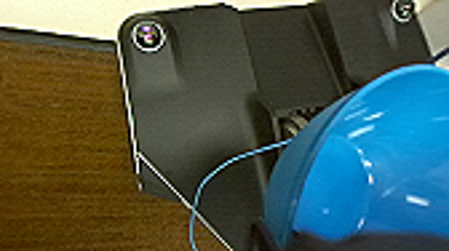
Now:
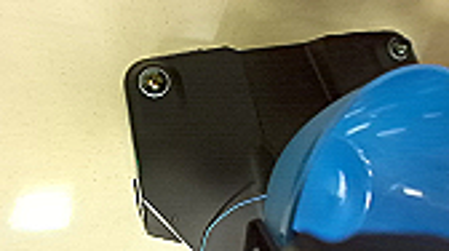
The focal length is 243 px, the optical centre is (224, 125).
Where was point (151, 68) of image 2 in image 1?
[145, 22]
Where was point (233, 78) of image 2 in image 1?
[230, 36]
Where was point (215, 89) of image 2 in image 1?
[211, 46]
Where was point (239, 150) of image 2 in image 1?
[234, 108]
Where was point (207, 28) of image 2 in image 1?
out of view
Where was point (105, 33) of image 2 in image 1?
out of view
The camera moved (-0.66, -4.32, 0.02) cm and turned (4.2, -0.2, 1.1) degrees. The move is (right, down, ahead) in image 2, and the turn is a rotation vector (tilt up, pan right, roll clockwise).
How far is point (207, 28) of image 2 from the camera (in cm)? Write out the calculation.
Same point in image 1: out of view, so can't triangulate
Estimated depth ≈ 78.5 cm
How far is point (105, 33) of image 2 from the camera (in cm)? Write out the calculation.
Same point in image 1: out of view, so can't triangulate
Estimated depth ≈ 73.2 cm
